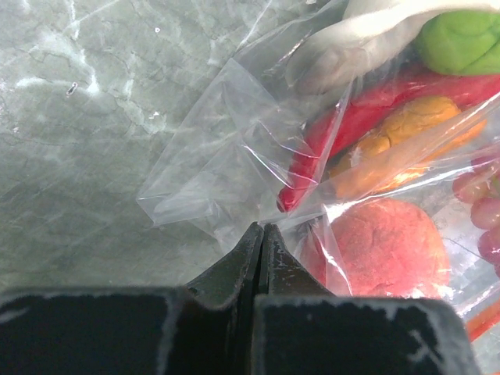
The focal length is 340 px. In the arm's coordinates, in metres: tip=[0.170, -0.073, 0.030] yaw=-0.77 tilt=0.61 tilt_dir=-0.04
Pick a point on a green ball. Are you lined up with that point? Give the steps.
Green ball: pixel (488, 35)
Spot straight below the gripper: (244, 202)
Offset right in the picture ≈ 0.097 m
Offset up in the picture ≈ 0.078 m
Picture right, in the arm's axes = (cos(yaw), sin(yaw)) = (cos(-0.77), sin(-0.77)) = (0.718, -0.696)
Picture up, in the arm's axes = (-sin(yaw), cos(yaw)) = (0.696, 0.718)
Move = offset right × picture right + offset up × picture up = 0.097 × (0.718, -0.696) + 0.078 × (0.696, 0.718) = (0.124, -0.012) m
Target = tip + move = (0.170, -0.073) + (0.124, -0.012) = (0.294, -0.085) m
Length of the move = √(0.124² + (-0.012)²) = 0.125 m
Lined up (within 0.02 m)? 0.125 ≥ 0.02, so no
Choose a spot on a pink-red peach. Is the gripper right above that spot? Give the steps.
Pink-red peach: pixel (391, 246)
Spot straight below the gripper: (244, 202)
Offset right in the picture ≈ 0.064 m
Offset up in the picture ≈ -0.021 m
Picture right, in the arm's axes = (cos(yaw), sin(yaw)) = (cos(-0.77), sin(-0.77)) = (0.718, -0.696)
Picture up, in the arm's axes = (-sin(yaw), cos(yaw)) = (0.696, 0.718)
Move = offset right × picture right + offset up × picture up = 0.064 × (0.718, -0.696) + (-0.021) × (0.696, 0.718) = (0.031, -0.060) m
Target = tip + move = (0.170, -0.073) + (0.031, -0.060) = (0.201, -0.133) m
Length of the move = √(0.031² + (-0.060)²) = 0.068 m
Lined up (within 0.02 m)? 0.068 ≥ 0.02, so no
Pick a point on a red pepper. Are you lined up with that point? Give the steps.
Red pepper: pixel (344, 126)
Spot straight below the gripper: (244, 202)
Offset right in the picture ≈ 0.045 m
Offset up in the picture ≈ 0.038 m
Picture right, in the arm's axes = (cos(yaw), sin(yaw)) = (cos(-0.77), sin(-0.77)) = (0.718, -0.696)
Picture up, in the arm's axes = (-sin(yaw), cos(yaw)) = (0.696, 0.718)
Move = offset right × picture right + offset up × picture up = 0.045 × (0.718, -0.696) + 0.038 × (0.696, 0.718) = (0.059, -0.004) m
Target = tip + move = (0.170, -0.073) + (0.059, -0.004) = (0.229, -0.077) m
Length of the move = √(0.059² + (-0.004)²) = 0.059 m
Lined up (within 0.02 m)? 0.059 ≥ 0.02, so no
